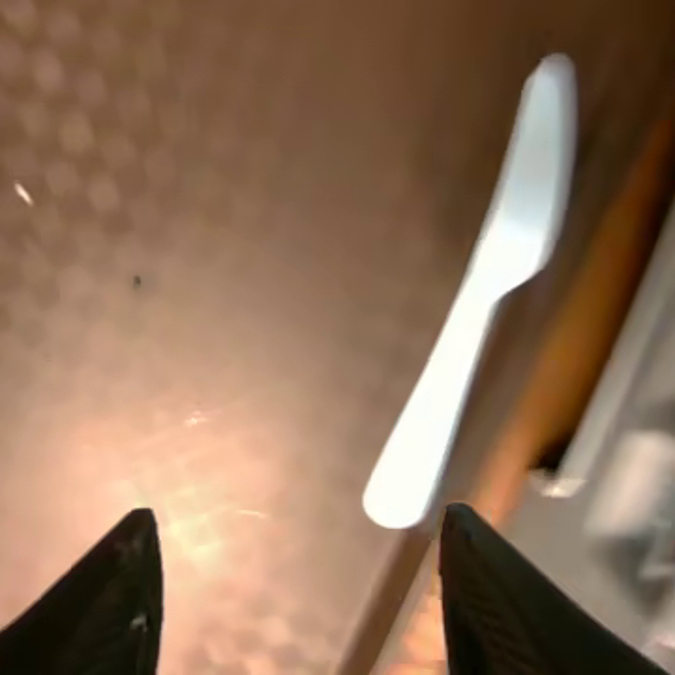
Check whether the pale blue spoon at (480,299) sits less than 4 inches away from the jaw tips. no
